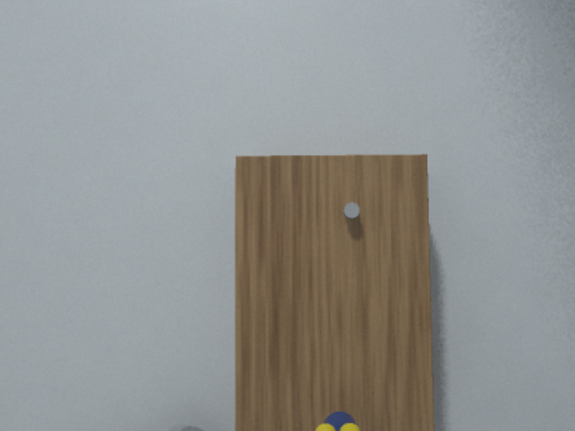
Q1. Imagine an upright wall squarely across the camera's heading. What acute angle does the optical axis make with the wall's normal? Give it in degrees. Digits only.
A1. 83

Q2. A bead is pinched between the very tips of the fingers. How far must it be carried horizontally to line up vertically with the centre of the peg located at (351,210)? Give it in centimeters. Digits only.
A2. 7

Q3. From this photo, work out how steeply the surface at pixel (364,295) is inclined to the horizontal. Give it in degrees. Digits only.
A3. 0

